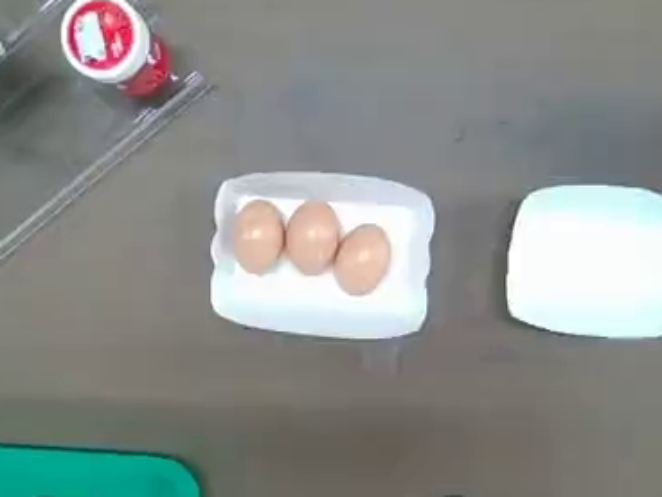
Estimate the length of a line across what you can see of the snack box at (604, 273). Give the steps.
True span ≈ 11.7 cm
Opposite edges: (599, 337), (611, 186)
Span in the image = √((611 - 599)² + (337 - 186)²) = 151 px
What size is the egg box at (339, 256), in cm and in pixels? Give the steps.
True span ≈ 17.6 cm
Opposite edges: (211, 245), (429, 264)
Span in the image = √((429 - 211)² + (264 - 245)²) = 219 px
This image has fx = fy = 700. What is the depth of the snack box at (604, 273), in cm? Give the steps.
Depth = focal length × true span / span in the image = 700 × 11.7 / 151 = 54.2 cm
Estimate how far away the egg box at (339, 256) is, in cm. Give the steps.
Depth = focal length × true span / span in the image = 700 × 17.6 / 219 = 56.3 cm
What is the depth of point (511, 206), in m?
0.569
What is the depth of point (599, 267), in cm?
54.3
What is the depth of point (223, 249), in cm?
56.2
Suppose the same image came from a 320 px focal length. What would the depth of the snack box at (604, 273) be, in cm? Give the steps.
Depth = focal length × true span / span in the image = 320 × 11.7 / 151 = 24.8 cm
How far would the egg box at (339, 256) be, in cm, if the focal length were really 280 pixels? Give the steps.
Depth = focal length × true span / span in the image = 280 × 17.6 / 219 = 22.5 cm
